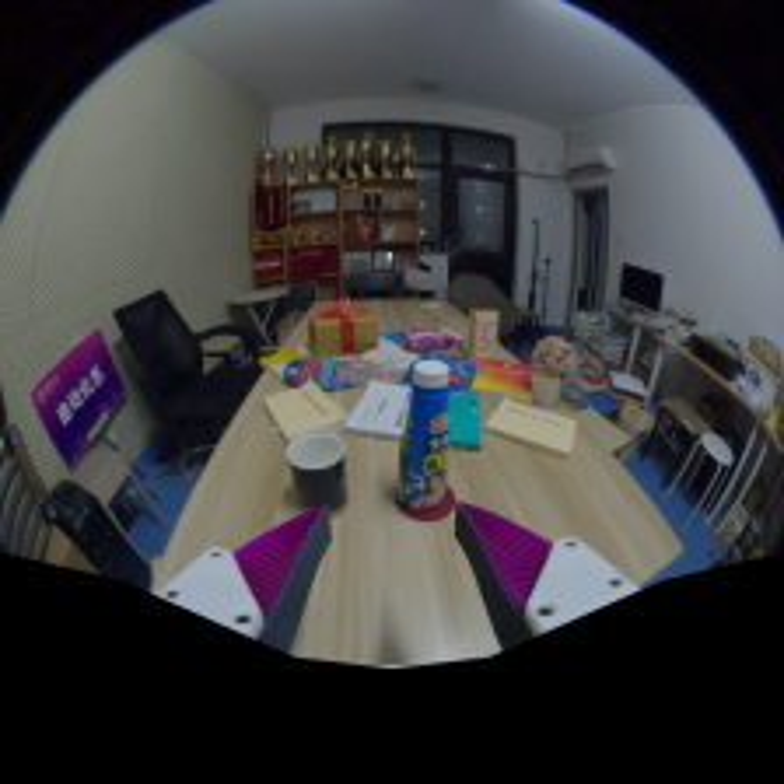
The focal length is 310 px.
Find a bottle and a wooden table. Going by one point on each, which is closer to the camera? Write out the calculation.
Bottle: at (428, 435), depth ≈ 36.5 cm
Wooden table: at (379, 579), depth ≈ 32.1 cm
Compare the depths: 32.1 < 36.5
Closer to the camera: wooden table
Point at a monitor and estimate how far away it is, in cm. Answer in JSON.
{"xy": [642, 299], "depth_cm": 194.5}
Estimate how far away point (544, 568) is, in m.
0.079
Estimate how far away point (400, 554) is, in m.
0.356
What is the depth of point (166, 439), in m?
1.558
